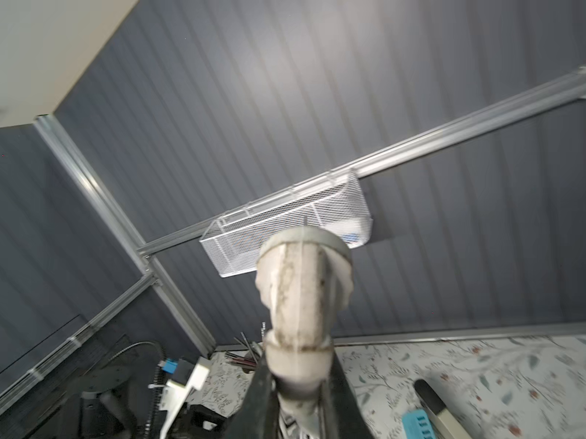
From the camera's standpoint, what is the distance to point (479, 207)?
468mm

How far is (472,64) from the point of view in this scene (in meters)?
0.379

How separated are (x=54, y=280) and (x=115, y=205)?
10.13 inches

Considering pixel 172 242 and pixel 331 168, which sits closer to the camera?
pixel 331 168

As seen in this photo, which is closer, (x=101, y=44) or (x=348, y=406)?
(x=348, y=406)

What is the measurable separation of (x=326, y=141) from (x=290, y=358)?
0.490 metres

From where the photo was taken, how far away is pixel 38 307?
2.215 feet

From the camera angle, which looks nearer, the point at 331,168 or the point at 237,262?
the point at 331,168

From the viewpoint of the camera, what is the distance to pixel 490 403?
45.2 centimetres

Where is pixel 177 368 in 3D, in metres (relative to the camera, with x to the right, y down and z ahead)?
(-0.160, 0.193, 0.354)

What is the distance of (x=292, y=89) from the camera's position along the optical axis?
49.2cm

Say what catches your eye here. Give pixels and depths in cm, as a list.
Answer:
- white plug [304, 289]: 6.7 cm

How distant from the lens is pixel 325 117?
0.492m

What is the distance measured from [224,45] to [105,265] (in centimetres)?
73.3

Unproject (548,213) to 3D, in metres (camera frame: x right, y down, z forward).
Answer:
(0.467, -0.009, 0.432)

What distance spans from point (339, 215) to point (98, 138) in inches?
29.85

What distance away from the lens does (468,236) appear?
499 mm

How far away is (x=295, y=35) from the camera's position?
44.8 cm
